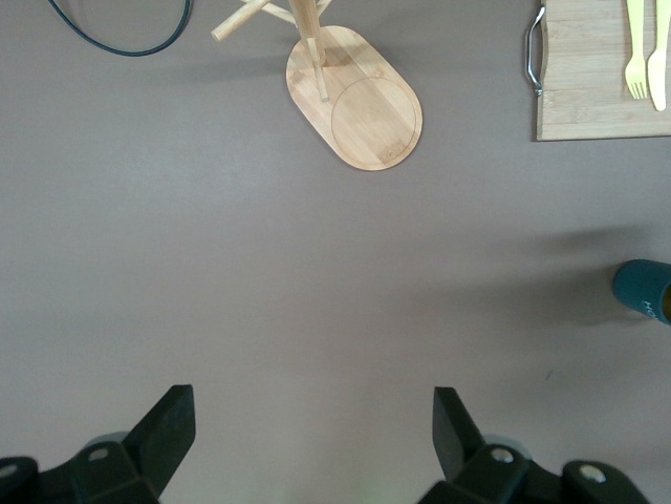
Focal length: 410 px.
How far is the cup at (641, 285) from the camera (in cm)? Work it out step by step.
Actual span ~ 8.0 cm
Opposite edges: (641, 259), (641, 313)
Span in pixels = 313 - 259 = 54 px
Depth = focal length * actual span / span in pixels = 410 * 8.0 / 54 = 60.7 cm
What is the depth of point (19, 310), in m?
0.643
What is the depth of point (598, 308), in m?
0.622
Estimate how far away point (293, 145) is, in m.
0.595
